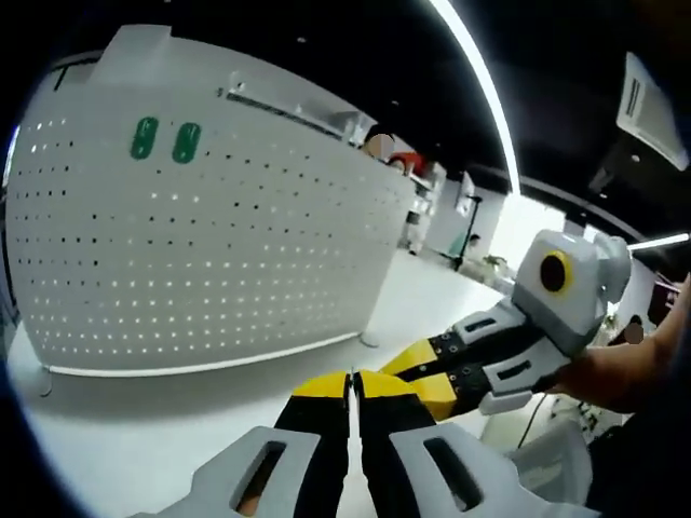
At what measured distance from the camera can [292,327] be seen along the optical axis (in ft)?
1.25

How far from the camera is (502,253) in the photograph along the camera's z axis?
4282mm

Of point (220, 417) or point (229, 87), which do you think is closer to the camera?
point (220, 417)

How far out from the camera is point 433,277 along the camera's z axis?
1.37 metres

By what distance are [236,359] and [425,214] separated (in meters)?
4.67

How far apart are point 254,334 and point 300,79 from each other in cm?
321.2

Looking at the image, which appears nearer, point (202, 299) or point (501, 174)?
point (202, 299)

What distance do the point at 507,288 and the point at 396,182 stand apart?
303.2 cm

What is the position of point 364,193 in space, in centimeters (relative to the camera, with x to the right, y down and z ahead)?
(2.6, -11.7, 37.0)

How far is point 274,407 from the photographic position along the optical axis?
27.2 cm

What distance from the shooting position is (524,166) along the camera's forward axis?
3160 millimetres

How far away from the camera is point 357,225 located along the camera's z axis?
15.32 inches

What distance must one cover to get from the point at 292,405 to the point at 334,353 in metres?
0.39

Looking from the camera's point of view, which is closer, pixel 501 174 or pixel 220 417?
pixel 220 417

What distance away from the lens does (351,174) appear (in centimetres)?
33.5

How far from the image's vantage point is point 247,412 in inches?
9.65

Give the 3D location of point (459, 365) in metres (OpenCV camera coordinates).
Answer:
(0.070, 0.065, 0.124)
